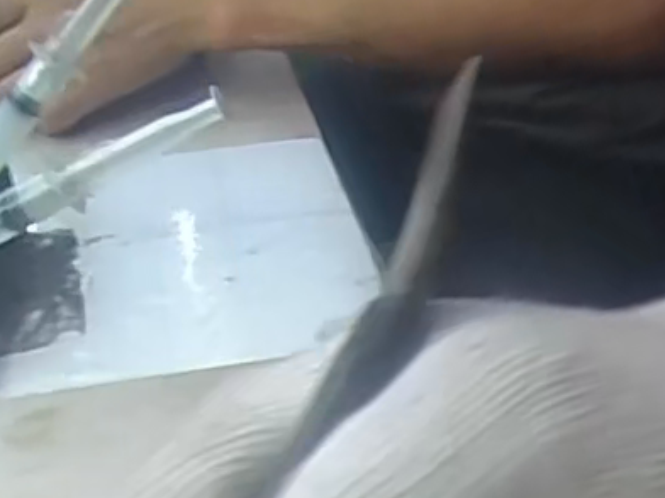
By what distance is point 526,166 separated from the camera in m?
0.745

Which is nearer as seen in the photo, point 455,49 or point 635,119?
point 455,49

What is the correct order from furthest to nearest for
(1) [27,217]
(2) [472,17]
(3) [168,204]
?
(2) [472,17], (3) [168,204], (1) [27,217]

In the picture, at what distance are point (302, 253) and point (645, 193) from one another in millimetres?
414

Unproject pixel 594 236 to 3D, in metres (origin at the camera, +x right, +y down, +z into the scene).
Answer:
(0.200, -0.010, 0.778)

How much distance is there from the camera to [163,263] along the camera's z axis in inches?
17.71

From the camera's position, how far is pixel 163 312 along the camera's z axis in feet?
1.382

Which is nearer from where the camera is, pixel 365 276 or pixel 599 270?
pixel 365 276

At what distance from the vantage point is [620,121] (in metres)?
0.766

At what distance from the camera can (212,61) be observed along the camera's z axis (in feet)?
1.845

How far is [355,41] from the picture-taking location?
554 millimetres

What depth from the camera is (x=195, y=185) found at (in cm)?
49.4

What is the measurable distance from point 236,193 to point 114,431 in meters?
0.158

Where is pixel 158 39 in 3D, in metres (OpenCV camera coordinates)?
(-0.093, -0.112, 0.542)

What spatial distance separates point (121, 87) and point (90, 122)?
0.086ft

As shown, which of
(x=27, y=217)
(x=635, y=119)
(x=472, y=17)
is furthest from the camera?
(x=635, y=119)

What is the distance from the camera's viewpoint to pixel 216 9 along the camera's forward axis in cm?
53.4

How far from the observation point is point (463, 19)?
0.549 m

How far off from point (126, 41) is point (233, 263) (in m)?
0.164

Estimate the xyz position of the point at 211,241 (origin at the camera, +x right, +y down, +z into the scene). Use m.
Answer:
(-0.054, -0.003, 0.455)

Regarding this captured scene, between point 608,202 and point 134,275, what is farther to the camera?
point 608,202

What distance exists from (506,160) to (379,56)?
20.5cm
